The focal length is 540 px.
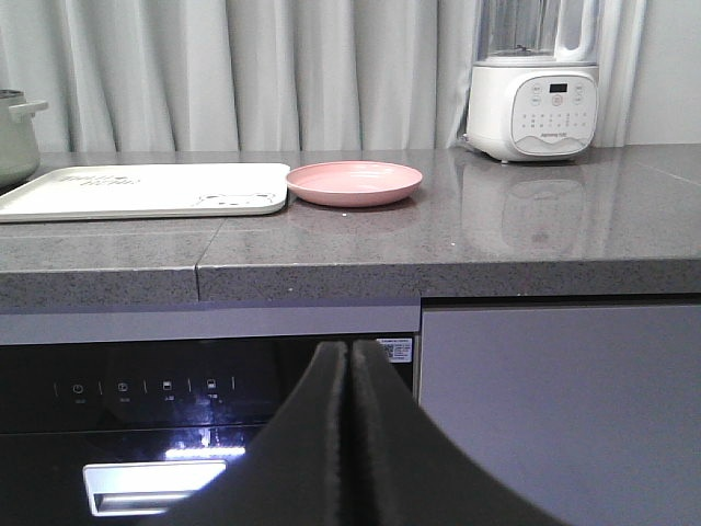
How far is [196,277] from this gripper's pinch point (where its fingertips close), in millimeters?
445

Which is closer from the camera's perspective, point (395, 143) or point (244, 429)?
point (244, 429)

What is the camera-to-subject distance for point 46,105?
82.5 centimetres

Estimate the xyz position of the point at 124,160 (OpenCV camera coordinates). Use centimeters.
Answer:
(-43.3, -16.4, 104.7)

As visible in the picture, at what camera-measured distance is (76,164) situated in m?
1.00

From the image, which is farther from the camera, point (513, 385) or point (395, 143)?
point (395, 143)

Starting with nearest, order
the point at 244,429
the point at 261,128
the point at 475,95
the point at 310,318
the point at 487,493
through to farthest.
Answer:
the point at 487,493 → the point at 310,318 → the point at 244,429 → the point at 475,95 → the point at 261,128

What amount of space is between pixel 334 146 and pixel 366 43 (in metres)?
0.21

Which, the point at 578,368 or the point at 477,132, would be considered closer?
the point at 578,368

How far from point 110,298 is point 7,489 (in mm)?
301

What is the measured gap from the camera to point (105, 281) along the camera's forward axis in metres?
0.54

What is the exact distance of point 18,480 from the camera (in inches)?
24.94

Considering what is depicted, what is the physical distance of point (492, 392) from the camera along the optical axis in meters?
0.61

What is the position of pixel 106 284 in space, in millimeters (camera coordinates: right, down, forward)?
(-239, 38, 535)

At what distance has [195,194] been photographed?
78.1 cm

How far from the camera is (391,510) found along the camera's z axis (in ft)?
0.20

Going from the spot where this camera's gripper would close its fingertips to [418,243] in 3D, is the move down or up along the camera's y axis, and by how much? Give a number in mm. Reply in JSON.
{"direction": "up", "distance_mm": 32}

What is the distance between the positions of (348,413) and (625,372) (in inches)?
23.79

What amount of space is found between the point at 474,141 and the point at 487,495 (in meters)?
1.03

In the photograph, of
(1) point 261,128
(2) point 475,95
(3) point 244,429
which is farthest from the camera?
(1) point 261,128

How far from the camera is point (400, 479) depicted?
0.07m

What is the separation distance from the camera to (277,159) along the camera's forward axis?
3.470ft

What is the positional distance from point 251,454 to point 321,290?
0.48 metres

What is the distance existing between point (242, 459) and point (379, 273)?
476mm

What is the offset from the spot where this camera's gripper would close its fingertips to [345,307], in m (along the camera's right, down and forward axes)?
(-0.005, 0.035, 0.453)

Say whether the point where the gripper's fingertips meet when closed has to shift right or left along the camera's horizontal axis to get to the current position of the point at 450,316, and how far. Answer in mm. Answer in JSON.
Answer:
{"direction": "right", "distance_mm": 106}

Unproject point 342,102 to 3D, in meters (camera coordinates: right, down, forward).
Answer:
(-0.017, -0.294, 1.115)
